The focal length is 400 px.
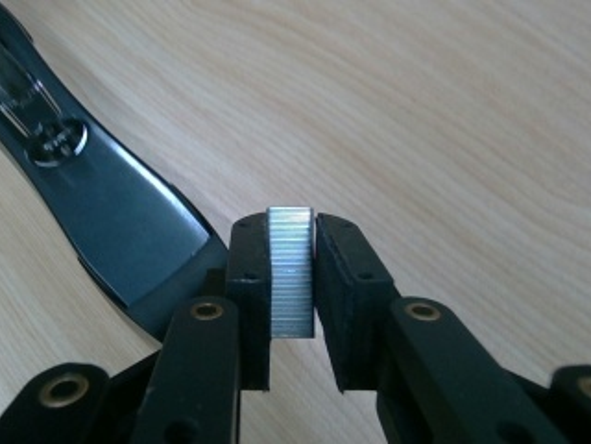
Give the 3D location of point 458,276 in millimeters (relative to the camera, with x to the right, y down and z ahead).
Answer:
(69, 23, 179)

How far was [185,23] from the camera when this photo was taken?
22.5 cm

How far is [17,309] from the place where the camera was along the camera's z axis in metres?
0.159

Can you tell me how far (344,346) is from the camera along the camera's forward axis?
0.078 m

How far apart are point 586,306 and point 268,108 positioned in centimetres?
16.6

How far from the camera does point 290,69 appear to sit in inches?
8.52

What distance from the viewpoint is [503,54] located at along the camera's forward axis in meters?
0.229

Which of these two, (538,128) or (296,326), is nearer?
(296,326)

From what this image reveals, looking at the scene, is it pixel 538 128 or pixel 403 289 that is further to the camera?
pixel 538 128

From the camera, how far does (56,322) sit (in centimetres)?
15.8

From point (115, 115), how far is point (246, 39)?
0.084 meters

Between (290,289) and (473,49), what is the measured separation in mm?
198

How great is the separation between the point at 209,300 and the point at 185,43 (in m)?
0.192

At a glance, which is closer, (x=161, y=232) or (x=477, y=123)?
(x=161, y=232)

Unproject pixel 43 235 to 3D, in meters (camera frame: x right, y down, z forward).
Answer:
(-0.114, 0.006, 0.172)

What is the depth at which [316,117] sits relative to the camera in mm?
205

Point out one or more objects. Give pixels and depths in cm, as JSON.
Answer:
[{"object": "stapler", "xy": [89, 185], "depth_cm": 16.7}]

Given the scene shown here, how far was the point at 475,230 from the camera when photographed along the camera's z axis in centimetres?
18.8
